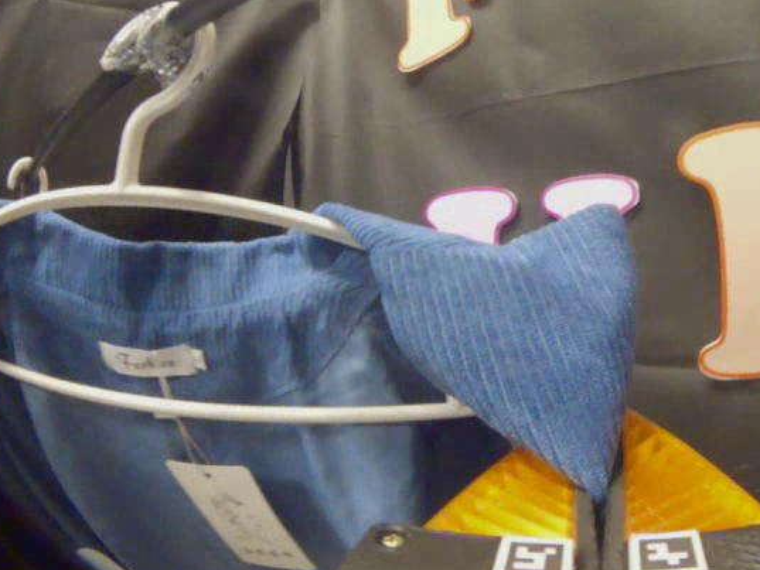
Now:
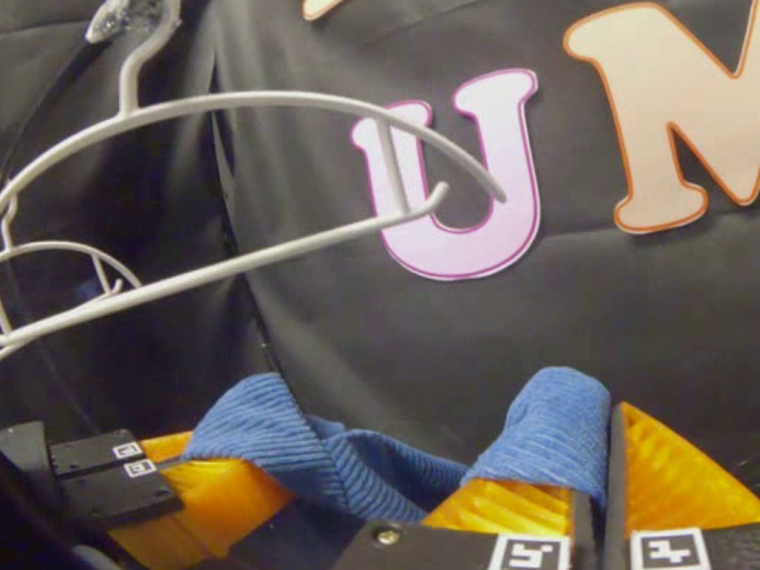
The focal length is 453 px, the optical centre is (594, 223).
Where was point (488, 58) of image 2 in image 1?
[589, 157]
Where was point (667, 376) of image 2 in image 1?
hidden
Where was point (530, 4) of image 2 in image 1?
[644, 102]
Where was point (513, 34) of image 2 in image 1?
[620, 133]
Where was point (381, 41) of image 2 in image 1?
[476, 113]
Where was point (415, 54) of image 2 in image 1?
[510, 136]
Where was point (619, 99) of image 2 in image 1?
[729, 231]
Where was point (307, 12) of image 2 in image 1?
[402, 62]
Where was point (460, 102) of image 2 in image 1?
[551, 201]
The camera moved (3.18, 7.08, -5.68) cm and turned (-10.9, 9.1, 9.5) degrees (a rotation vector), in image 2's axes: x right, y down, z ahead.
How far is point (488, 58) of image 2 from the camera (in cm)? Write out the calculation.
In image 1: (589, 157)
Lens distortion: too large to triangulate
Depth by eye ~ 58.0 cm
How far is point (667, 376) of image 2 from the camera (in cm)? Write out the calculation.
In image 1: hidden, so can't triangulate
Depth by eye ~ 60.9 cm
